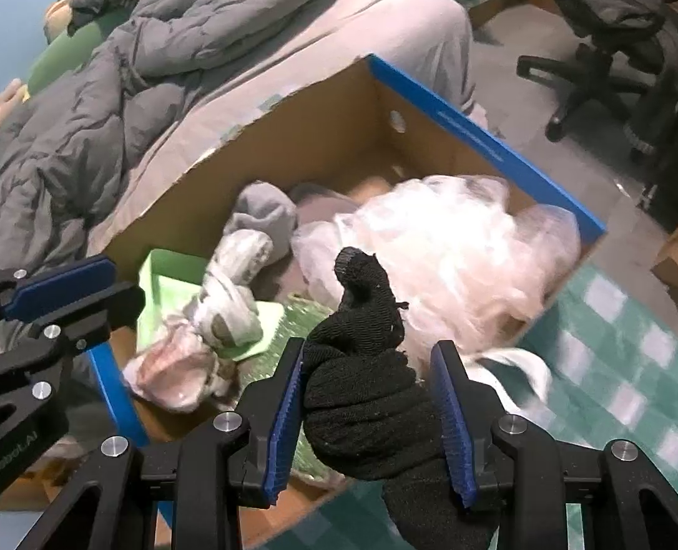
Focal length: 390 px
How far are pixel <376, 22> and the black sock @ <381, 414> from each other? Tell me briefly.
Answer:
Approximately 971 millimeters.
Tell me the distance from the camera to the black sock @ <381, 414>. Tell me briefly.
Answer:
Around 99 millimeters.
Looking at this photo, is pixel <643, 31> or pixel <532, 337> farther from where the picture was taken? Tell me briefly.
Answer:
My answer is pixel <643, 31>.
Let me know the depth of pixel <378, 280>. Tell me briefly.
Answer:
Roughly 115 millimeters from the viewpoint.
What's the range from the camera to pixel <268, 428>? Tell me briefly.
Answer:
Pixel <268, 428> sits about 81 millimeters away.
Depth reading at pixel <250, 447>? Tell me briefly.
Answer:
Somewhere near 76 millimeters.
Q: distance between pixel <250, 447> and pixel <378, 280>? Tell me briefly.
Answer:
I'd say 62 millimeters.
